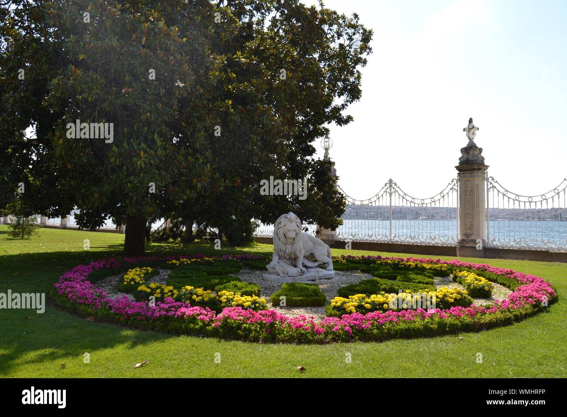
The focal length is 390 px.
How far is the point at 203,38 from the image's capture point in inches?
385

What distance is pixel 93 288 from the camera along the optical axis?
24.2ft

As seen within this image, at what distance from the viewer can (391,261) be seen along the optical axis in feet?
36.5

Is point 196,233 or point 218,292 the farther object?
point 196,233

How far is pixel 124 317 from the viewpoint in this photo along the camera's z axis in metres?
5.46

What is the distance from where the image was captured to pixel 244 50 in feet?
38.2

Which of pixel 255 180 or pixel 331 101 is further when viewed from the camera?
pixel 331 101

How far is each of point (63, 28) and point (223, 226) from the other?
5.93 m

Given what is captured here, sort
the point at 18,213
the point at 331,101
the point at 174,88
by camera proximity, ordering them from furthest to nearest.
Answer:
1. the point at 331,101
2. the point at 18,213
3. the point at 174,88

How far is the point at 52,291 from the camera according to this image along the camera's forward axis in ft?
23.1

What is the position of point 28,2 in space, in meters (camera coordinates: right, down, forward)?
(-6.66, -5.38, 10.14)

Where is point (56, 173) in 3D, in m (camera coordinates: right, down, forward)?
(-5.64, -0.87, 9.65)

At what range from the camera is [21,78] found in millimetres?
8672

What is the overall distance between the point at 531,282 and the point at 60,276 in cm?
971

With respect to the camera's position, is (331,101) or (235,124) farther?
(331,101)

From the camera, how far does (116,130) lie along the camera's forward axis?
9.30 meters

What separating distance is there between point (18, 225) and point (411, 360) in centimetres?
2030

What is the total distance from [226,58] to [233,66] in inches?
12.4

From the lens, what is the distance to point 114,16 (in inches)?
329

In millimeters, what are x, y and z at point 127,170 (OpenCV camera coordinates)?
(-3417, -836, 8516)

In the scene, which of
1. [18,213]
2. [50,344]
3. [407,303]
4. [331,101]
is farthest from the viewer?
[331,101]

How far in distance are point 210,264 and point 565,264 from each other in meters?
10.3

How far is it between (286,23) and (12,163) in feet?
30.5
